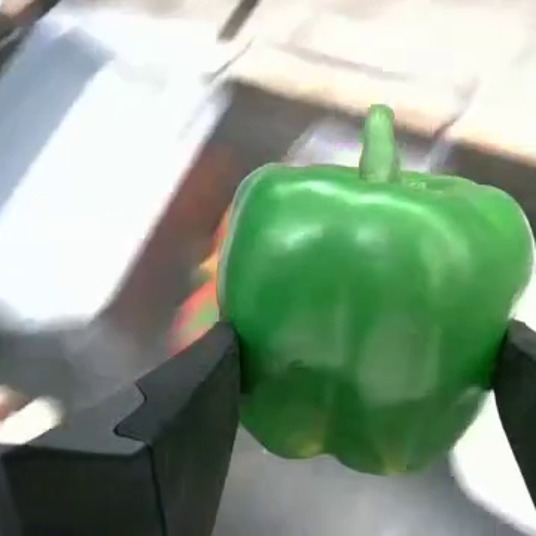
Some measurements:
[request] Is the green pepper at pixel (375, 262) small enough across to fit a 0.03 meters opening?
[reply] no
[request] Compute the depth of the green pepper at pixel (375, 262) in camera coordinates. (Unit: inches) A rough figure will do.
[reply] 4 inches
